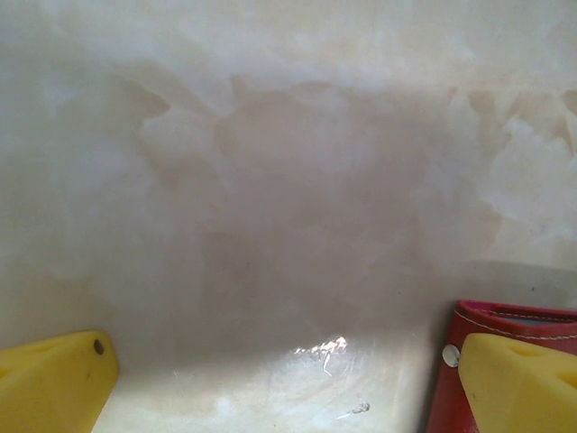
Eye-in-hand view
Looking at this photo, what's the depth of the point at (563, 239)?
~12.2 cm
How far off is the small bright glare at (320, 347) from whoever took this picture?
~10.6 cm
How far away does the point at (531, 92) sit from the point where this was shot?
~10.9 cm
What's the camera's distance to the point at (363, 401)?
~11.3 cm
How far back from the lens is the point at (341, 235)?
~10.2 cm
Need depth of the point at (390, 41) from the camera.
~9.5 cm
